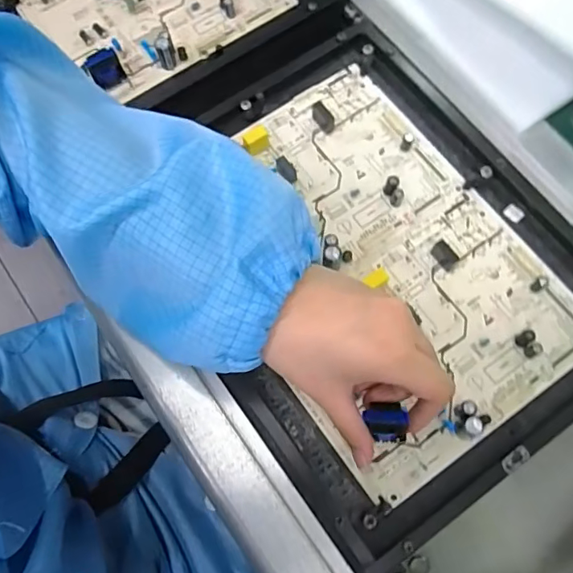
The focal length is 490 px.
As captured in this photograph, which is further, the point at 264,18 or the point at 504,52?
the point at 264,18

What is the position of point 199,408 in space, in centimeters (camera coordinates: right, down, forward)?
(-5.7, 8.1, 31.5)

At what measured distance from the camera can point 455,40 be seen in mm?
412

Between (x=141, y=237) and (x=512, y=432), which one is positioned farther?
(x=512, y=432)

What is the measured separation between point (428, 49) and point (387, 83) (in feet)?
0.140

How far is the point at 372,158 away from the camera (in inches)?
15.48

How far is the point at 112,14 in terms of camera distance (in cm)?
45.5

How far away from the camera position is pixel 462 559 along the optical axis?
38.0cm

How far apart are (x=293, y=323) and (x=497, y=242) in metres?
0.200

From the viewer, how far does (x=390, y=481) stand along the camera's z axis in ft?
0.995

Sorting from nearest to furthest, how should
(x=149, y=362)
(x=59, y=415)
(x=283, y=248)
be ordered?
(x=283, y=248)
(x=149, y=362)
(x=59, y=415)

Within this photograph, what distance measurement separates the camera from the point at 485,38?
1.321 feet

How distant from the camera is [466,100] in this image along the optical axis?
40.2cm

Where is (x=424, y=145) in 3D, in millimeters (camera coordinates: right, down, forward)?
(109, -108, 396)

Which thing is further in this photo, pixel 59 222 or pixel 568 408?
pixel 568 408

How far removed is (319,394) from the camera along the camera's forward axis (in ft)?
0.861

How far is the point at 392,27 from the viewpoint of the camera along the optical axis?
0.429 meters

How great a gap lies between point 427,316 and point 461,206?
0.092 metres

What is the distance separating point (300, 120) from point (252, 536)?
1.021 ft

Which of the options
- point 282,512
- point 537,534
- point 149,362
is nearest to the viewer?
point 282,512

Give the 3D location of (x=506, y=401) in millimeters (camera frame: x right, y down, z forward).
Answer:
(144, 76, 312)

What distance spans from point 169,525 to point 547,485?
333mm

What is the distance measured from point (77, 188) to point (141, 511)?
29.7cm
